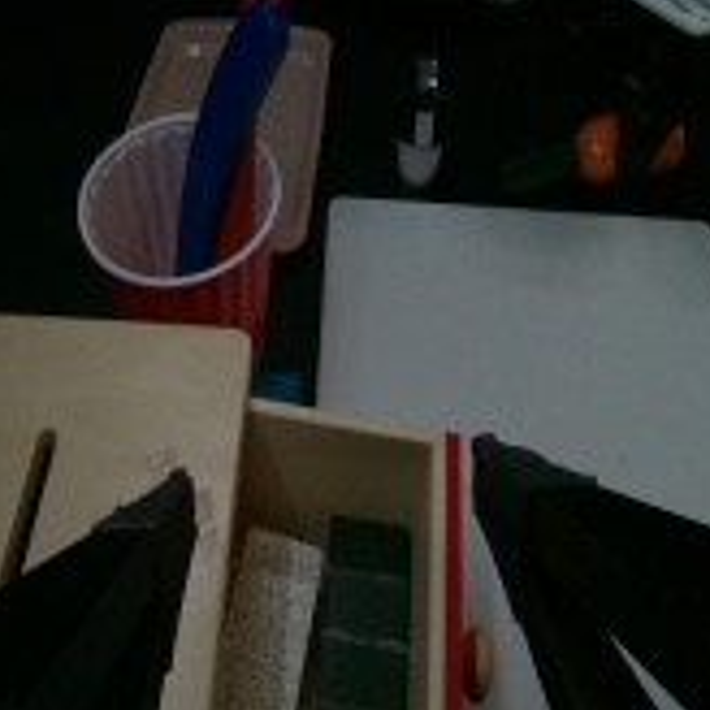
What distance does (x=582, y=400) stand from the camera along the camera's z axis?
1.358 ft

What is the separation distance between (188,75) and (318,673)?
0.425 m

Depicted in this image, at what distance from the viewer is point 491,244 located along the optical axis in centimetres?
47.8

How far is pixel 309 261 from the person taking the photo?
464mm

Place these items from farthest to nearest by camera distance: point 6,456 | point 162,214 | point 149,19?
point 149,19 → point 162,214 → point 6,456

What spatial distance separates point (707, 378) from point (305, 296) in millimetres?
254

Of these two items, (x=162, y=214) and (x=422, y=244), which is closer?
(x=162, y=214)

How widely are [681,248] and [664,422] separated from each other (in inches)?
4.81

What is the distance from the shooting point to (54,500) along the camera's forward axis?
0.802 ft

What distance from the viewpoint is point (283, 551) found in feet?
0.981

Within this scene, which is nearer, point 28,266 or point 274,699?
point 274,699

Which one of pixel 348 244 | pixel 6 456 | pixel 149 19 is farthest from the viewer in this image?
pixel 149 19

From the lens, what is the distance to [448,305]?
44.9cm

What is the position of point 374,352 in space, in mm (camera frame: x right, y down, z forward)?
(12, -1, 425)

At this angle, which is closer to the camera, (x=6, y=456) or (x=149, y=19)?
(x=6, y=456)

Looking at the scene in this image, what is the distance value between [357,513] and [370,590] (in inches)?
1.17

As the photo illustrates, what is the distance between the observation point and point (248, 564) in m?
0.295

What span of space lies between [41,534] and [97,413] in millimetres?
44

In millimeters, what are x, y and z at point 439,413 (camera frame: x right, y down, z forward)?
(49, 26, 404)

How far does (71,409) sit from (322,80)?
0.356 m

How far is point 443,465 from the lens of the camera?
27.8 centimetres

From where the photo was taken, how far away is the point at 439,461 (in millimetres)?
279

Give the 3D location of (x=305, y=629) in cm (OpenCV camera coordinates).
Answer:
(-2.1, 8.7, 28.2)
